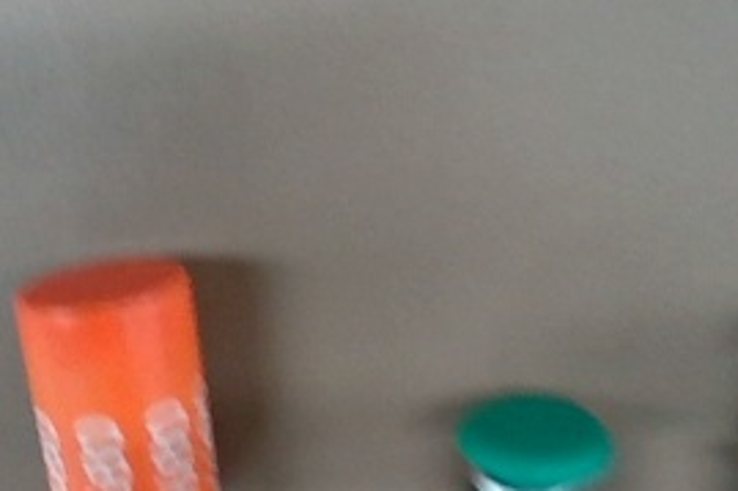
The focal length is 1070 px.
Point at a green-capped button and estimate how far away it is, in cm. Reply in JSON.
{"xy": [533, 442], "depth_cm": 26.5}
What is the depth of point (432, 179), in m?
0.272
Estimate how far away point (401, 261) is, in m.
0.281
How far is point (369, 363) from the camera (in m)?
0.295
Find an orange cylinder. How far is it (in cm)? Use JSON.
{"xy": [105, 330], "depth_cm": 26.0}
